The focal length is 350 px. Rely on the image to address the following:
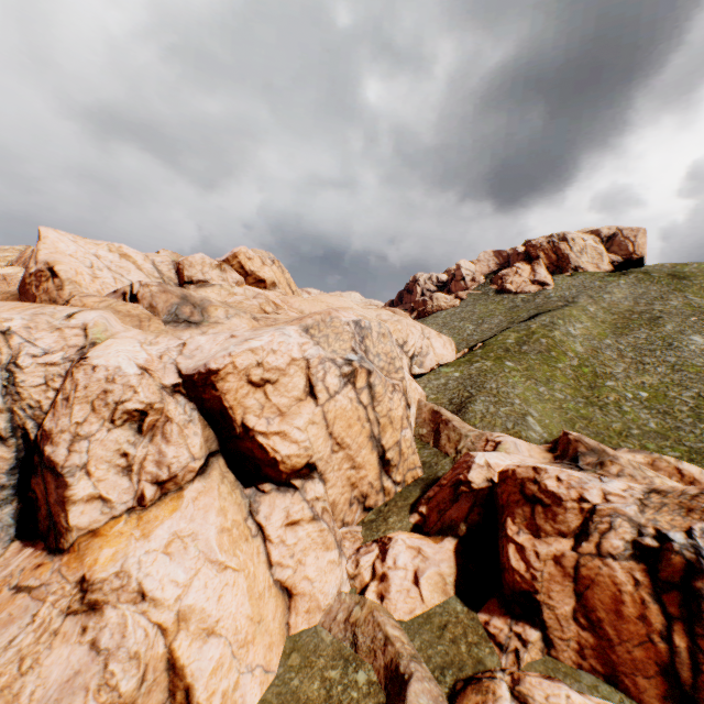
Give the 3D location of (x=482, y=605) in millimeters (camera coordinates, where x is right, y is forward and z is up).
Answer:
(6909, 18656, -13438)

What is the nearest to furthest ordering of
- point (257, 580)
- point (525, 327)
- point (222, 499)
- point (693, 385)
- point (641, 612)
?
point (641, 612) → point (257, 580) → point (222, 499) → point (693, 385) → point (525, 327)

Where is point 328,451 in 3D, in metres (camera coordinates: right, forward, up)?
(-1.59, 23.62, -6.68)

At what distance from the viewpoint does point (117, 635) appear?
1389cm

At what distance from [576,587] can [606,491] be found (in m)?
5.24

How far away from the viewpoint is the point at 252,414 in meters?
21.5

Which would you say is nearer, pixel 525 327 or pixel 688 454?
pixel 688 454

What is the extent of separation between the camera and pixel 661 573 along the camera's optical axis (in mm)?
14883

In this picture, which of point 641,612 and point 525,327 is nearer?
point 641,612

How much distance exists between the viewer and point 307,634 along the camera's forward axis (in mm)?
18109

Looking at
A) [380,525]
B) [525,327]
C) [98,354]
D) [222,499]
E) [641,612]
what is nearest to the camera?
[641,612]

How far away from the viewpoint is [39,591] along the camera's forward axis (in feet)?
49.5

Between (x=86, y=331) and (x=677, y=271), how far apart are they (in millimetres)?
104552

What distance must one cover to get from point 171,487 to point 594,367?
50410 mm

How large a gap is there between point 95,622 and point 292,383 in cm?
1420

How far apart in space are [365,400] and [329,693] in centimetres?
1596

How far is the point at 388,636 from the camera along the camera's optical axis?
55.2 feet

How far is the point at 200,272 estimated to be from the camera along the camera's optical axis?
4250 centimetres

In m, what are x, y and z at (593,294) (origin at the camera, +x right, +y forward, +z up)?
(49.26, 71.81, 11.78)

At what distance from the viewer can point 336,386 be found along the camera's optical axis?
2466 centimetres

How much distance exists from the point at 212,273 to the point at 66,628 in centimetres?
3606

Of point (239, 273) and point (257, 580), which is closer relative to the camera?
point (257, 580)

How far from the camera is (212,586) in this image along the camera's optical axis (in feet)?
53.8
